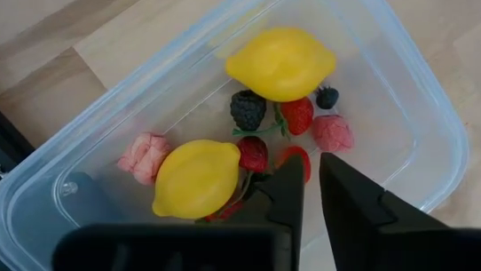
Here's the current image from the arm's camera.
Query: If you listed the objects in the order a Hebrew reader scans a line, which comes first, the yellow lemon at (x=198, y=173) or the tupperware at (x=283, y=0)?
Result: The tupperware.
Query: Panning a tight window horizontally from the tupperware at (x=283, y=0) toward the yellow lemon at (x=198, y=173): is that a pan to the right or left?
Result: Left.
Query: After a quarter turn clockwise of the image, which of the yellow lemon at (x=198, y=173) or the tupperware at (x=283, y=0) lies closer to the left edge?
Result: The yellow lemon.
